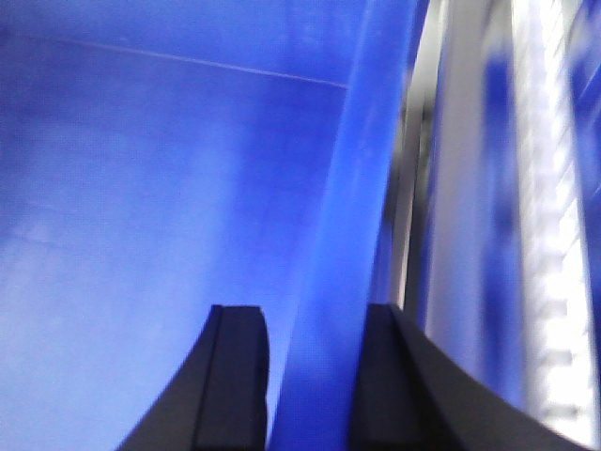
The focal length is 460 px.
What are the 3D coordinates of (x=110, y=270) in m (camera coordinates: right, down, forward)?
(-0.112, 0.035, 0.276)

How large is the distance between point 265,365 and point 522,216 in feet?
1.303

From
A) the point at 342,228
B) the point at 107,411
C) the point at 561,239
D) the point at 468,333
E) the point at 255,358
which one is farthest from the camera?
the point at 561,239

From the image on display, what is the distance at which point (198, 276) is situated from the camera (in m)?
0.276

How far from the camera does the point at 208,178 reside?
30.0 cm

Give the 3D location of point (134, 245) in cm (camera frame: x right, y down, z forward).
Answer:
(-10.0, 2.1, 28.1)

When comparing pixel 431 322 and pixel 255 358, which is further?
pixel 431 322

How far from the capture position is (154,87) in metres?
0.328

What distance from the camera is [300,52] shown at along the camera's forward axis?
1.001 ft

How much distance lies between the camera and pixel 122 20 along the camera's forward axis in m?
0.323

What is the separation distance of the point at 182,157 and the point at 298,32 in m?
0.108

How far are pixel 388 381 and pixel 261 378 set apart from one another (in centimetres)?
2.5

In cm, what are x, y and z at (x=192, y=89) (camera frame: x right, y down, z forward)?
(-7.5, -8.4, 32.6)

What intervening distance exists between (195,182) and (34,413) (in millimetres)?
157

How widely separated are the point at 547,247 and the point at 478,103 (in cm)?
14.5

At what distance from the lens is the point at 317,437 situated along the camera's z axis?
0.293ft

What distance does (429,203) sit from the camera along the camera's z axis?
37.9 cm

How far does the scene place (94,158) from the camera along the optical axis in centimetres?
30.7

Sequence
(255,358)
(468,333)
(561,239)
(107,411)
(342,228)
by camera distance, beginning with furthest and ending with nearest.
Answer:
1. (561,239)
2. (468,333)
3. (107,411)
4. (342,228)
5. (255,358)

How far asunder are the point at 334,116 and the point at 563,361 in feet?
0.828

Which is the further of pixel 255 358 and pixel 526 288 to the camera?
pixel 526 288

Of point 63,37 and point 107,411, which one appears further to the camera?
point 63,37

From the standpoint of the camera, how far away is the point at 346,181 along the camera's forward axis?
0.147 m
